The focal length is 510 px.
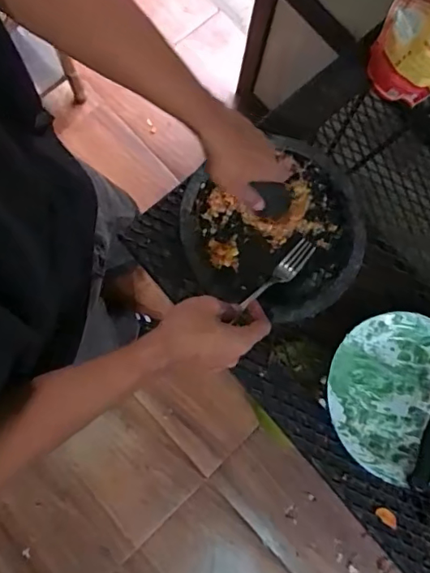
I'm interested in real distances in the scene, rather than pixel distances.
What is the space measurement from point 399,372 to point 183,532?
0.942 m

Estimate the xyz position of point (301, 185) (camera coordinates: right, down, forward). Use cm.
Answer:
(11.8, -13.9, 68.8)

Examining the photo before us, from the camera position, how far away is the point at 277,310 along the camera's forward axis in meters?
0.652

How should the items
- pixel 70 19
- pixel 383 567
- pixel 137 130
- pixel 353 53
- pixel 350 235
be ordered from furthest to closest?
pixel 137 130 → pixel 383 567 → pixel 353 53 → pixel 350 235 → pixel 70 19

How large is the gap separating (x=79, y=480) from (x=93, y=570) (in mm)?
243

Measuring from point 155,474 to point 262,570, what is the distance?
0.363 metres

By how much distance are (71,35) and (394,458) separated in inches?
24.06

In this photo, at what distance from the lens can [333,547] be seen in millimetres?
1379

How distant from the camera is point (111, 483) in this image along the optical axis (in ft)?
4.626

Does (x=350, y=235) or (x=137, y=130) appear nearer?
(x=350, y=235)

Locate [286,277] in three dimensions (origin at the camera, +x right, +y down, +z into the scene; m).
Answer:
(0.088, -0.012, 0.629)

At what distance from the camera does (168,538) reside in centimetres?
141.7

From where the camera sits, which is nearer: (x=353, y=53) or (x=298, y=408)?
(x=298, y=408)

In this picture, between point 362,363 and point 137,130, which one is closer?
point 362,363

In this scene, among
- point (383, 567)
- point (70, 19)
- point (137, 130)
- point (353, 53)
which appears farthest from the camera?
point (137, 130)

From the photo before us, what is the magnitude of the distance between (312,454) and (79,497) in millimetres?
938

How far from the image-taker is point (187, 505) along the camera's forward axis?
1427 mm

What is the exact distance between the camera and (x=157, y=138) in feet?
5.019

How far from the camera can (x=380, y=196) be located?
0.749 m

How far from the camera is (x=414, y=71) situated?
674 millimetres

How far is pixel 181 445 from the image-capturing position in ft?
4.681

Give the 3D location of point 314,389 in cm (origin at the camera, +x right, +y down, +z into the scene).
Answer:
(13.0, 13.3, 68.2)

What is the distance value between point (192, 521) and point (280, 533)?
0.231 m
